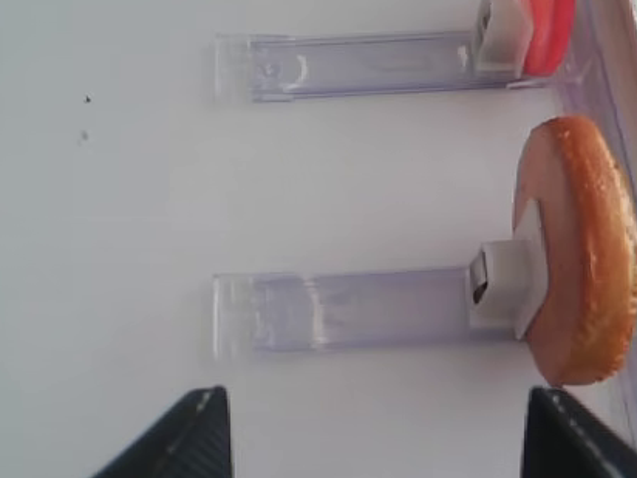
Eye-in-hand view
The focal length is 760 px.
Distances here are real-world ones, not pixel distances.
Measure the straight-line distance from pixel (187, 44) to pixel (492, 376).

21.7 centimetres

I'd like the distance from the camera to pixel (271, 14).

38.6 centimetres

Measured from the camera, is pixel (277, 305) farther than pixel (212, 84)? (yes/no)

no

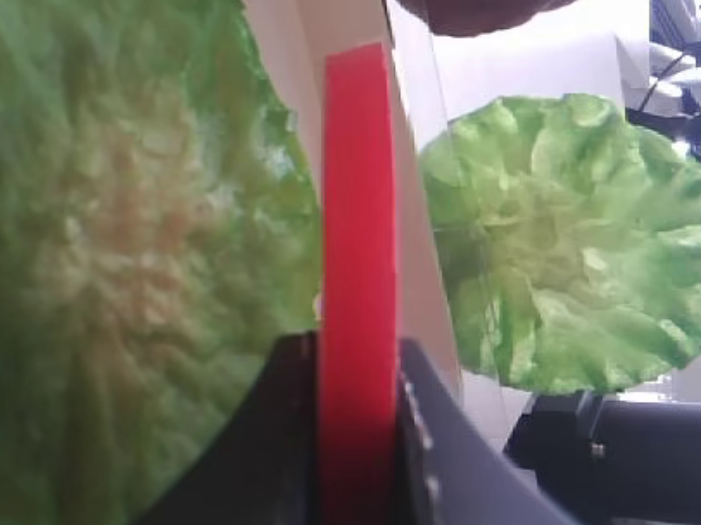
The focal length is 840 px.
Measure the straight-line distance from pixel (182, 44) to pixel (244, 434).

9.9 centimetres

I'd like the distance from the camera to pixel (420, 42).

25.8 centimetres

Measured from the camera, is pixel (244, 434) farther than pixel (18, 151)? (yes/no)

no

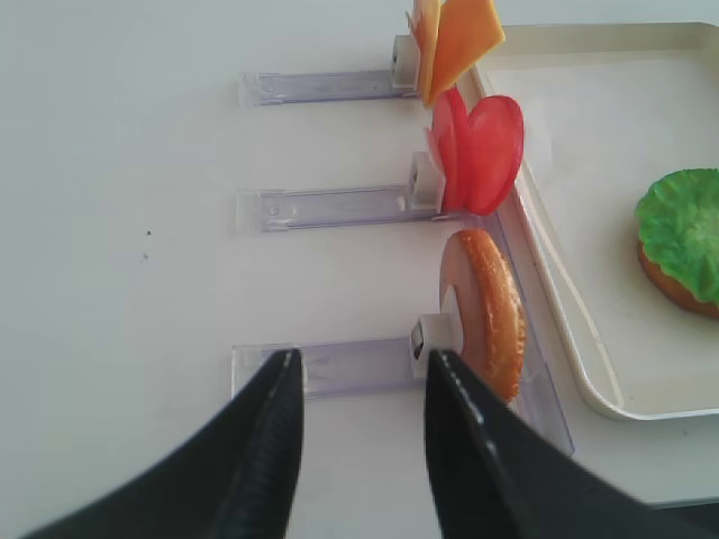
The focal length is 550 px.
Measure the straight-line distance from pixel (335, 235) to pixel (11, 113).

29.0 centimetres

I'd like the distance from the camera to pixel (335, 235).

38.7 centimetres

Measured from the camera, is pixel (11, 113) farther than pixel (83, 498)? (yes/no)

yes

